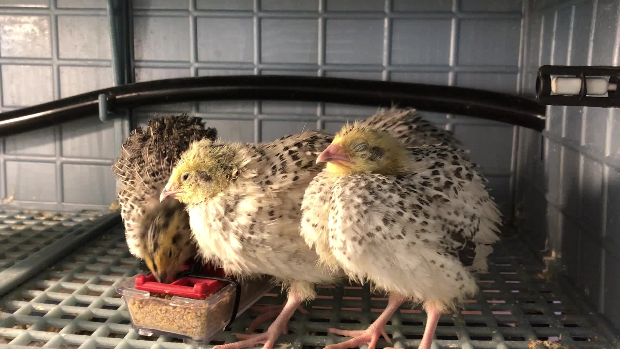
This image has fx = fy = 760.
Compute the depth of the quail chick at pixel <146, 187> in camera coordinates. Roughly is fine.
17 inches
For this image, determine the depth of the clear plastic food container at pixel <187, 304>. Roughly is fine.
15 inches
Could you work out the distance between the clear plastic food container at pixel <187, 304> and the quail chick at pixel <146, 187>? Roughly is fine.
3 inches
